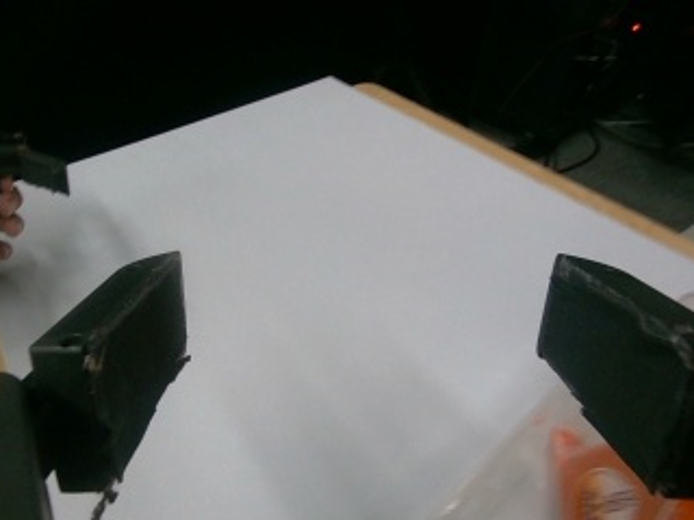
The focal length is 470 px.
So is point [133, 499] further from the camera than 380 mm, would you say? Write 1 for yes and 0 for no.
0

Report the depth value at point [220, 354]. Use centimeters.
34.2 cm

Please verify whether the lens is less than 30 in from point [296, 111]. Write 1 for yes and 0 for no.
1

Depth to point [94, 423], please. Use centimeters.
6.3 cm

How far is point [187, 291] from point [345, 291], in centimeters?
13.2 cm

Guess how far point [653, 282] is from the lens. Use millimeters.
403 mm

